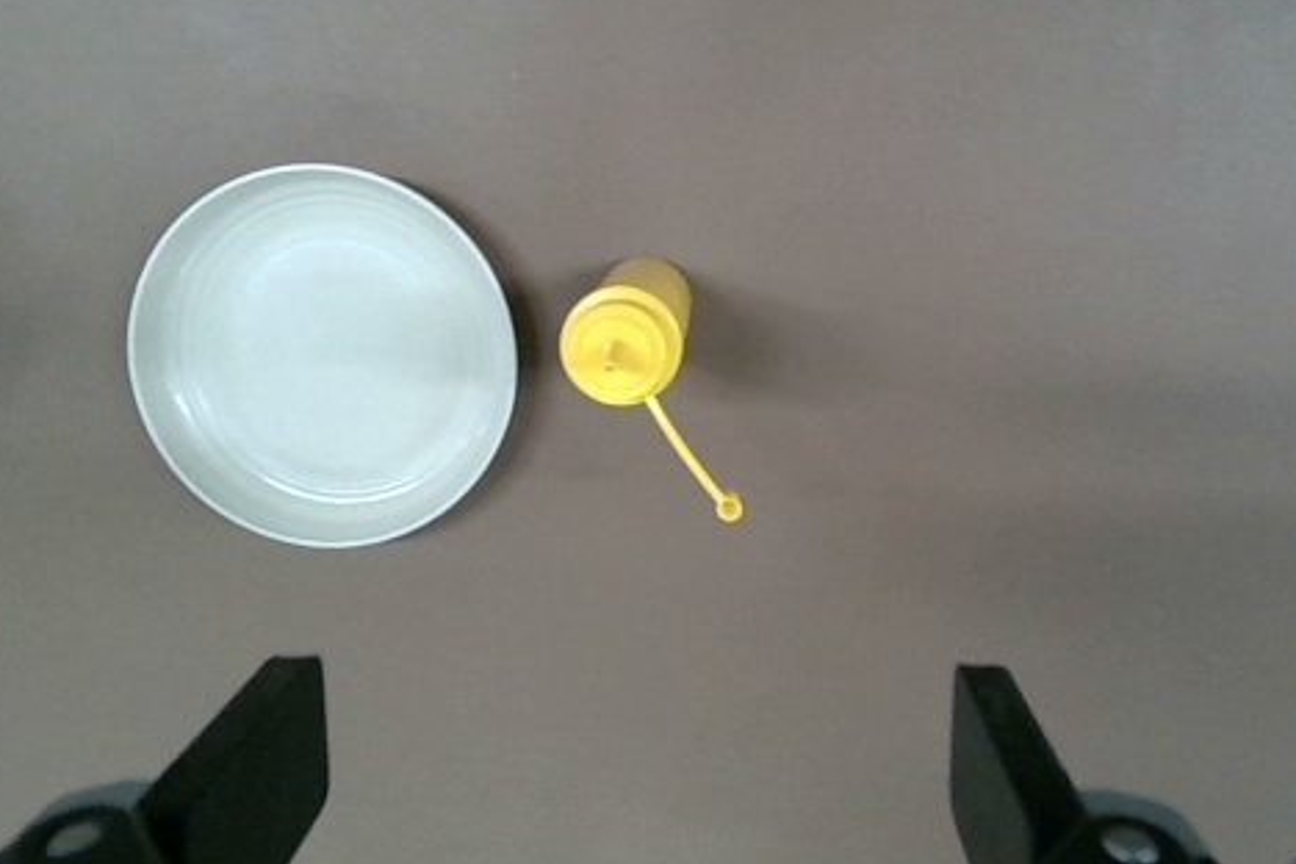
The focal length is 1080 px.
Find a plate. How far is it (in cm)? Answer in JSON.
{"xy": [319, 333], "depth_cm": 55.7}
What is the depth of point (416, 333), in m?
0.556
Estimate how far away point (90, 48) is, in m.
0.544
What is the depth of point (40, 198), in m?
0.555
